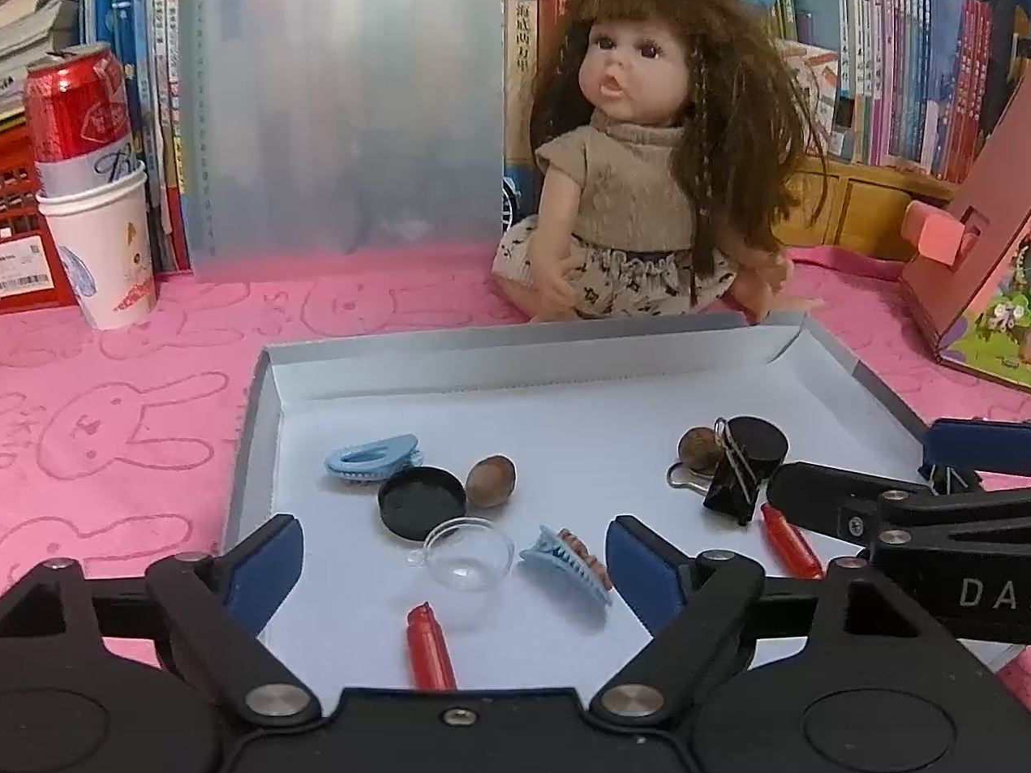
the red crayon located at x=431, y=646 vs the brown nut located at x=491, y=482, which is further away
I think the brown nut.
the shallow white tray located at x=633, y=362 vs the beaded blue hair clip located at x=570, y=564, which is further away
I think the shallow white tray.
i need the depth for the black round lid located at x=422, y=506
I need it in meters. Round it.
0.23 m or so.
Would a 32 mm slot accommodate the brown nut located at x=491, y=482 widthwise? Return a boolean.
true
